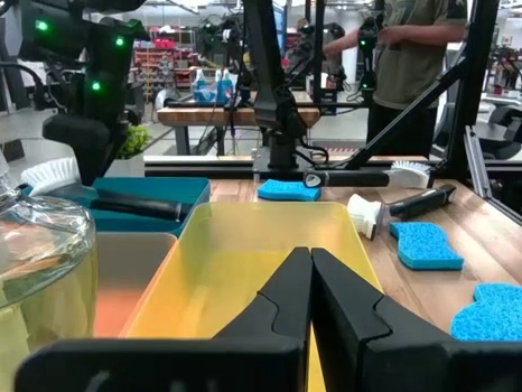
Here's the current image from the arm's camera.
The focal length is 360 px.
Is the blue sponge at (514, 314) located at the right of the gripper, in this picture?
yes
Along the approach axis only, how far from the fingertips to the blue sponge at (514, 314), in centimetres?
approximately 19.9 centimetres
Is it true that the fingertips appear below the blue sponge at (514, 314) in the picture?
no
